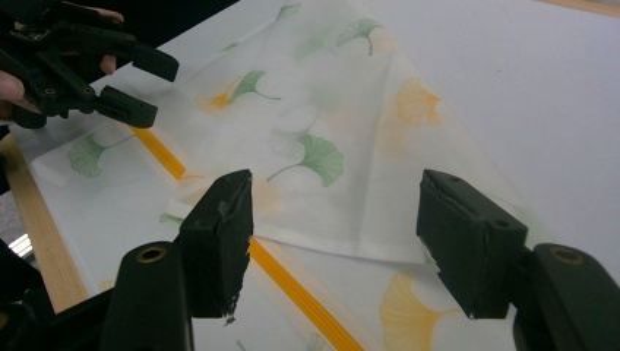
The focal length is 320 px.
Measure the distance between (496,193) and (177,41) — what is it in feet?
1.29

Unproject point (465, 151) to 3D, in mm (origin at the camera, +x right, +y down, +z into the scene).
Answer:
(119, -18, 242)

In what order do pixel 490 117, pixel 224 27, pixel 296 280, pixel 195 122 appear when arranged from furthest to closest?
pixel 224 27
pixel 195 122
pixel 490 117
pixel 296 280

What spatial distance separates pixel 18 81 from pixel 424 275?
305 mm

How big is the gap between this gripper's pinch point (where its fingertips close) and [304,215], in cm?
12.1

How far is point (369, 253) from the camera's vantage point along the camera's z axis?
20.6cm

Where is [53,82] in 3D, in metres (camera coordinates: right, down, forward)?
(-0.183, -0.066, 0.226)

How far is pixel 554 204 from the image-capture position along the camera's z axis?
207 mm

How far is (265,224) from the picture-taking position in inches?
9.12

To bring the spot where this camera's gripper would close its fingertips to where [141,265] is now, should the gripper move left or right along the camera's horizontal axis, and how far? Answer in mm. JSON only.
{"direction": "left", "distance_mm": 43}

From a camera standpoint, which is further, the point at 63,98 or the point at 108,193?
the point at 108,193

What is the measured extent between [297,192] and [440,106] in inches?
5.73

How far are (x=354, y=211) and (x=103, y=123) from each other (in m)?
0.27

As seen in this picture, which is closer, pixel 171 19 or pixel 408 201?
pixel 408 201

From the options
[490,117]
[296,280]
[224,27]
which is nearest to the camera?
[296,280]

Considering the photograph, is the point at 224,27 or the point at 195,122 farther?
the point at 224,27

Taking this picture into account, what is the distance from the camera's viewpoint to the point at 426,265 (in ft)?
0.64

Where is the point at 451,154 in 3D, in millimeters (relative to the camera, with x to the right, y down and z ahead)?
(108, -16, 242)

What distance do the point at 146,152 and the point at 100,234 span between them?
8.2cm

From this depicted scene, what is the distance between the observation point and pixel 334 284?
19.9cm

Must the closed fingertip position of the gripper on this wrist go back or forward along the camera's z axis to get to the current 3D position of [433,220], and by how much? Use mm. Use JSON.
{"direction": "back", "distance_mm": 21}

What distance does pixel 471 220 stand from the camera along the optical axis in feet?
0.24

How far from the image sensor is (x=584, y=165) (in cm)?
22.1

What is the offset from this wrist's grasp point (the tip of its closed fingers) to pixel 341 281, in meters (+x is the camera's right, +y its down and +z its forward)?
(0.011, 0.060, 0.087)

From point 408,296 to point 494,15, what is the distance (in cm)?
32.0

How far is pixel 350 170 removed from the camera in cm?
24.8

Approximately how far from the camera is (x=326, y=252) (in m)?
0.21
